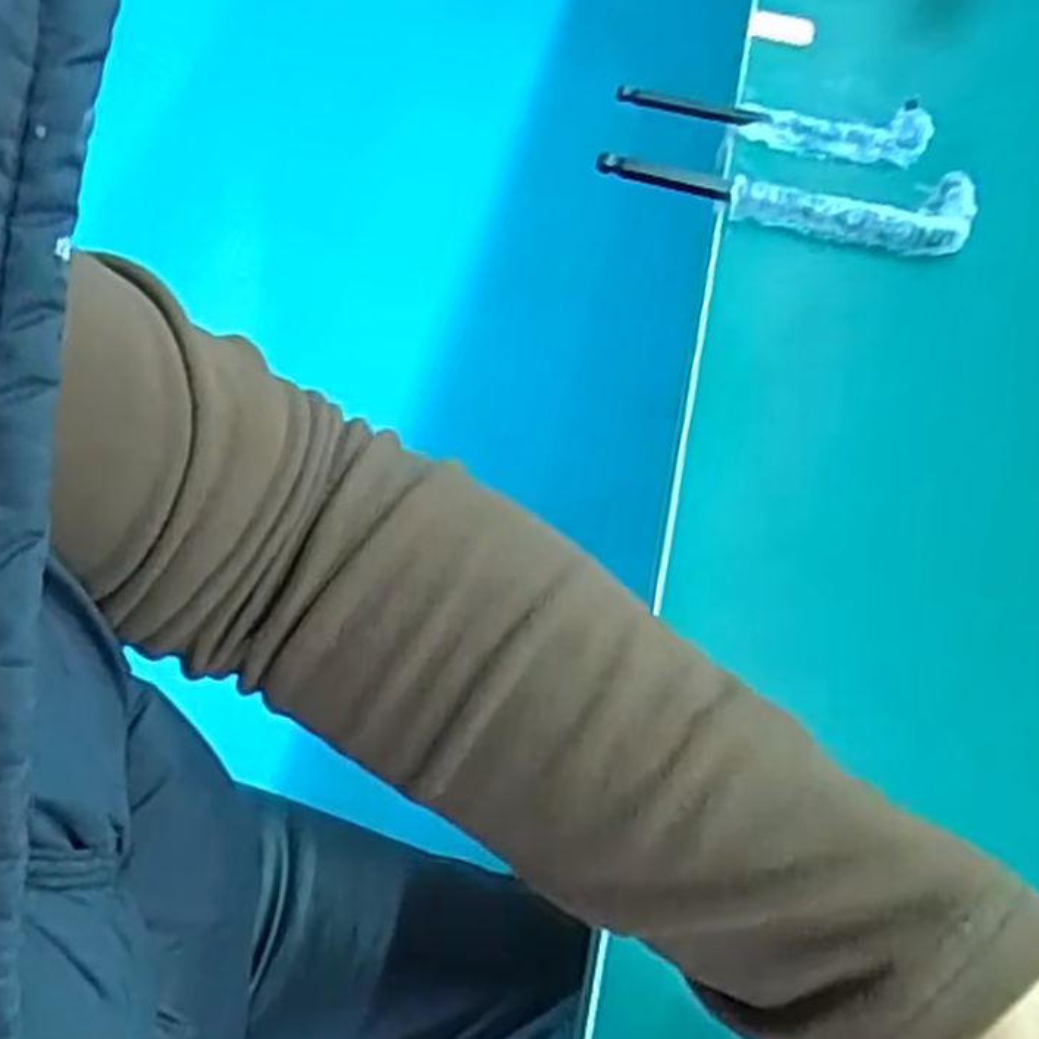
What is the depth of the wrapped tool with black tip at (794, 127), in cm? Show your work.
Edge pixels: (621, 104), (933, 121)
Physical span ≈ 16.1 cm
Span in pixels = √((933 - 621)² + (121 - 104)²) = 312 px
Focal length ≈ 1100 px
Depth = focal length × physical span / span in pixels = 1100 × 16.1 / 312 = 56.8 cm
